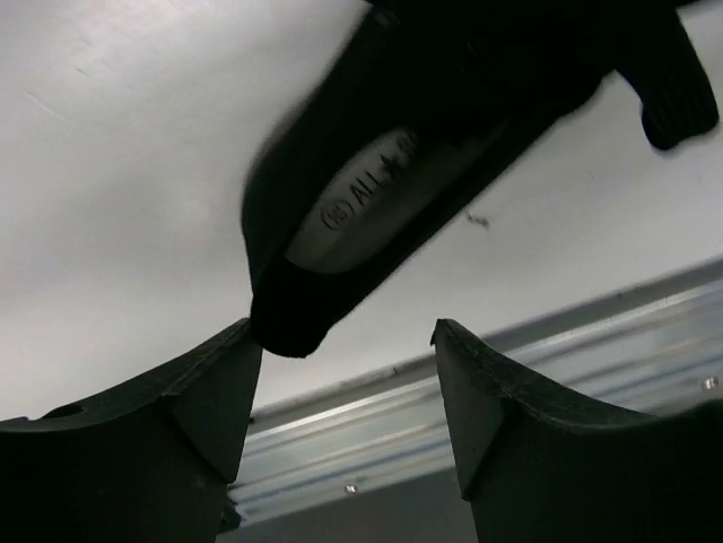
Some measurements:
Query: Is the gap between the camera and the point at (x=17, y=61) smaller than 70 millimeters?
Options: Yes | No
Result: No
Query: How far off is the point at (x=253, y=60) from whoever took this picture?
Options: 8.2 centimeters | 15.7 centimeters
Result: 15.7 centimeters
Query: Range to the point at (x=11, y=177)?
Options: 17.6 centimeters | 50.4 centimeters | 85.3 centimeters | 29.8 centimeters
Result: 17.6 centimeters
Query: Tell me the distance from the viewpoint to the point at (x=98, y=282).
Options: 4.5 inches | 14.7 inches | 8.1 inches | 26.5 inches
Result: 8.1 inches
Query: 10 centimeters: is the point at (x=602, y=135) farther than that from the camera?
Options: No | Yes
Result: Yes
